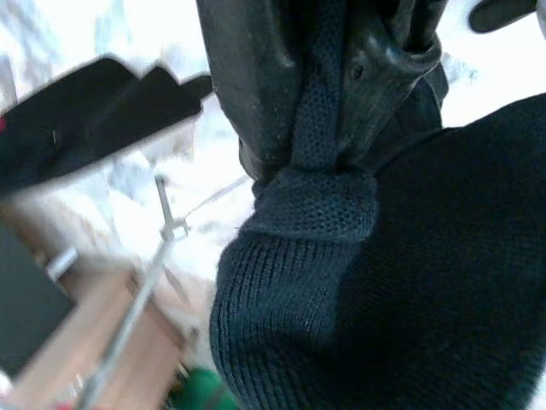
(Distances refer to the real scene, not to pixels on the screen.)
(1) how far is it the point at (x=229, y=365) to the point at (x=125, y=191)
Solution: About 1278 mm.
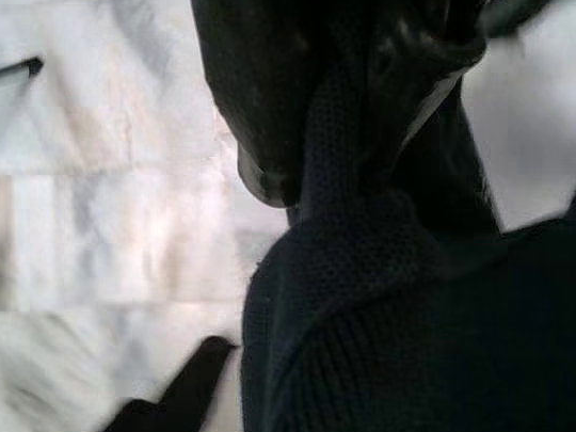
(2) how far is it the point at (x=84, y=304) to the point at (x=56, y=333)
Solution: About 111 mm.
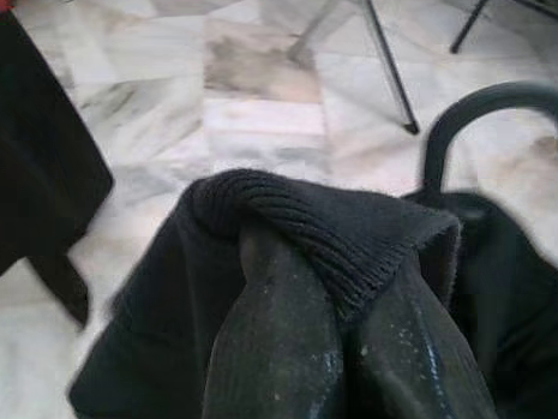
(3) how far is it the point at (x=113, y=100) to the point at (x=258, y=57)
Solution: About 407 mm.
